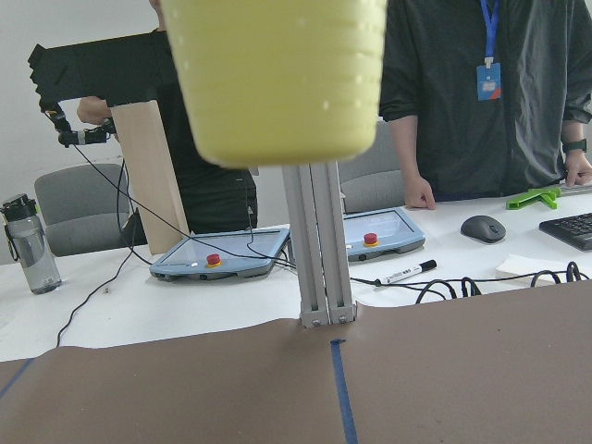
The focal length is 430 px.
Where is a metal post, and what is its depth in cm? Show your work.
Position in the image: (314, 241)
Edge pixels: (293, 247), (344, 241)
Span in pixels = √((344 - 293)² + (247 - 241)²) = 51 px
True span ≈ 6.1 cm
Distance = focal length · true span / span in pixels = 430 · 6.1 / 51 = 51.4 cm
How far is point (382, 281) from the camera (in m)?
0.820
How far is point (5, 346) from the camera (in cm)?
82.0
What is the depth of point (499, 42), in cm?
109.3
